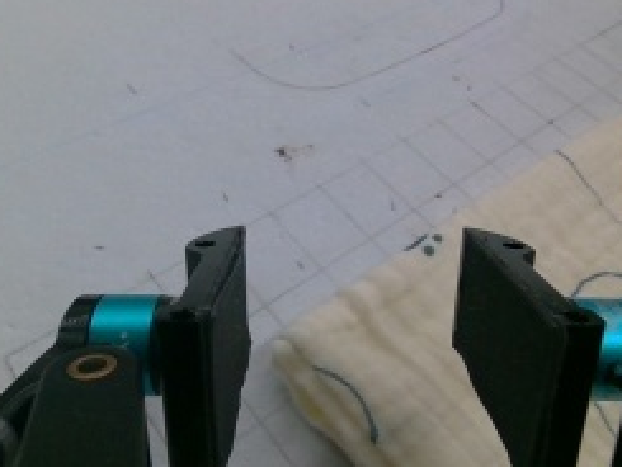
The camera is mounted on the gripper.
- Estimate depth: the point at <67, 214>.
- Somewhere near 15.3 cm.
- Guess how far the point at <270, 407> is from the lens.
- Roughly 13.0 cm from the viewpoint.
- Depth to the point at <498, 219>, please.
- Depth: 17.3 cm.
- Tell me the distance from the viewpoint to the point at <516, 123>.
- Looks like 21.2 cm.
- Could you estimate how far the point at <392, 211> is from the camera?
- Roughly 17.3 cm.
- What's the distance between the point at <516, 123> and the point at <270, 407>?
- ~14.6 cm
